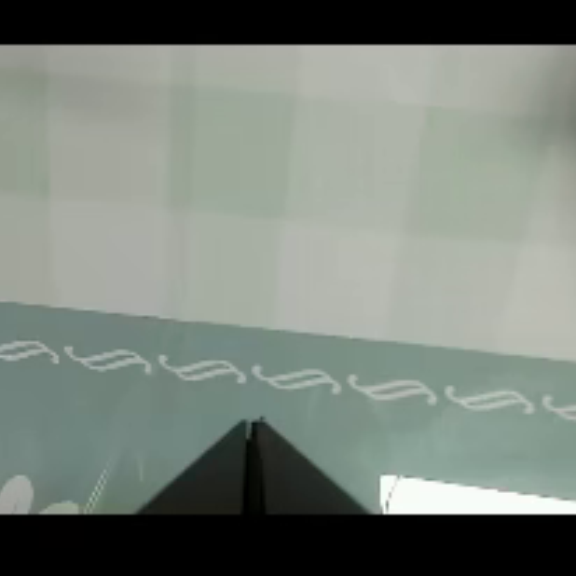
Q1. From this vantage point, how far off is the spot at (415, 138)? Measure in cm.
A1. around 22.1 cm

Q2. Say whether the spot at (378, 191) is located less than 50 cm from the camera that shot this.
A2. yes

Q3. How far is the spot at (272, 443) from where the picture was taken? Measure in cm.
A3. around 17.3 cm

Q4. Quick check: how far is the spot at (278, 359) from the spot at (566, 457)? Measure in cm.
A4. around 12.3 cm

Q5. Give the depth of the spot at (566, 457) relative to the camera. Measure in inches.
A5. around 10.4 in

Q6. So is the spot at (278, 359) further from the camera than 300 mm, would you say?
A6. no

